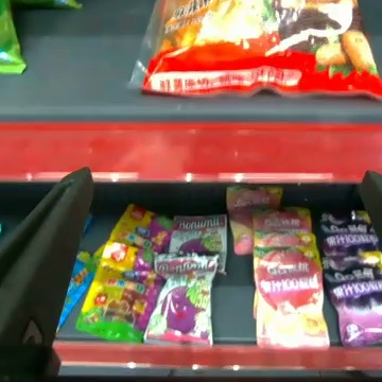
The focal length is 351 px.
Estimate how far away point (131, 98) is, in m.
0.25
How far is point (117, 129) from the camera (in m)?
0.23
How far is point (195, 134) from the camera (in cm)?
23.0
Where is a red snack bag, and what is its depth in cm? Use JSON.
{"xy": [268, 48], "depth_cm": 23.7}
